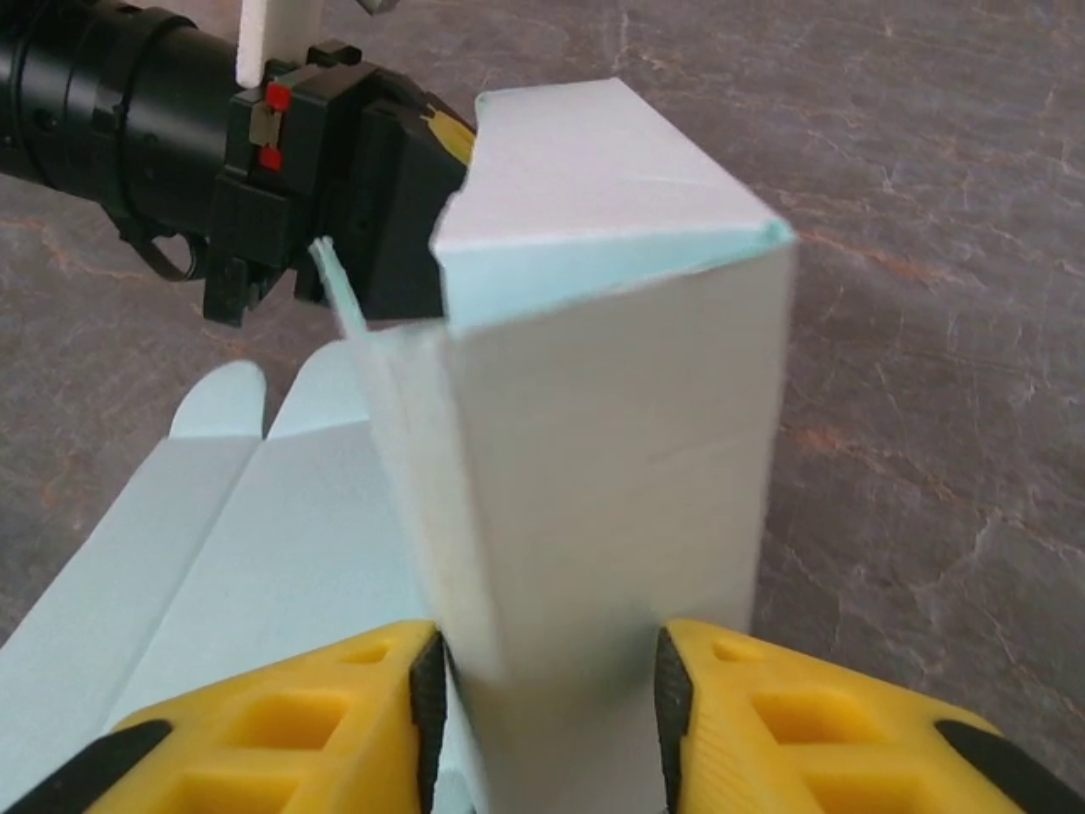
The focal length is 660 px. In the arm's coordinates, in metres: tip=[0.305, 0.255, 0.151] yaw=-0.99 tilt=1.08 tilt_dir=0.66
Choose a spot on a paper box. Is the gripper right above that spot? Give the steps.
Paper box: at (611, 424)
Where the gripper would land: (552, 650)
Error right in the image ≈ 0.011 m
Error up in the image ≈ 0.019 m
Image right, in the arm's axes = (cos(yaw), sin(yaw)) = (cos(-0.99), sin(-0.99)) = (0.549, -0.836)
Image up, in the arm's axes = (-sin(yaw), cos(yaw)) = (0.836, 0.549)
Move = error right · image right + error up · image up = 0.011 · (0.549, -0.836) + 0.019 · (0.836, 0.549) = (0.022, 0.001) m
Target = tip + move = (0.305, 0.255) + (0.022, 0.001) = (0.327, 0.256) m
Distance to move = √(0.022² + 0.001²) = 0.022 m
Lined up (within 0.02 m)? 0.022 ≥ 0.02, so no
